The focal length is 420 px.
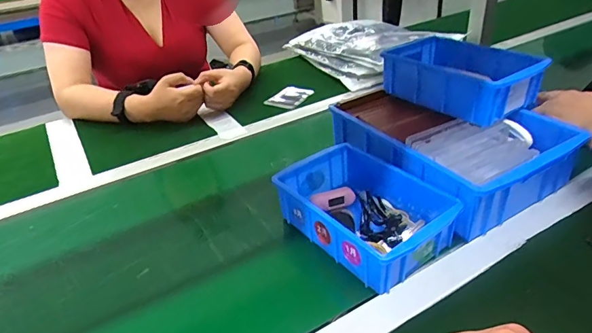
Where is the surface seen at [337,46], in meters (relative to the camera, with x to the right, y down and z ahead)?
(0.096, -0.277, 0.968)

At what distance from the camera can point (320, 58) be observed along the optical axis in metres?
1.002

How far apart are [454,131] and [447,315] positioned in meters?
0.248

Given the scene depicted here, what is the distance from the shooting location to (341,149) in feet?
1.903

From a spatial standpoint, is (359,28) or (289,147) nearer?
(289,147)

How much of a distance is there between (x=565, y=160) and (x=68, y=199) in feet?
2.382

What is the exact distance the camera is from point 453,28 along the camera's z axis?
3.437 ft

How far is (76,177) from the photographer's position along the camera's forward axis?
0.676m

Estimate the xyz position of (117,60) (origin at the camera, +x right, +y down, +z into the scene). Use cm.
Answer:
(-40.5, -23.9, 94.9)

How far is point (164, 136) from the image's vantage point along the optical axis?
79.5 cm

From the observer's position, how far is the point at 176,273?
0.498 metres

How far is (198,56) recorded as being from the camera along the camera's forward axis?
105.3 cm

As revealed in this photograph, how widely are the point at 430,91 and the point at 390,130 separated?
0.087m

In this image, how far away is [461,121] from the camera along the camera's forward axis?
0.578 meters

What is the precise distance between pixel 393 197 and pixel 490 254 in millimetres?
270

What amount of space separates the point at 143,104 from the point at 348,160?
426mm

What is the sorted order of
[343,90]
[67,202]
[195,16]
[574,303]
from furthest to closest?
1. [195,16]
2. [343,90]
3. [67,202]
4. [574,303]

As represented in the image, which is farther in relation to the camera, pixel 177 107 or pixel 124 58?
pixel 124 58

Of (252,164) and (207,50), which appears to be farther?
(207,50)

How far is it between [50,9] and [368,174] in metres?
0.755

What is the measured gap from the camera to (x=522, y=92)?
0.540 meters

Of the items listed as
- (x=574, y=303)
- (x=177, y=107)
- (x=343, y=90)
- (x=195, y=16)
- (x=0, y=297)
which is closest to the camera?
(x=574, y=303)

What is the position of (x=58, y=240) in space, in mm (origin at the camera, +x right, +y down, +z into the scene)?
(-316, 98, 557)
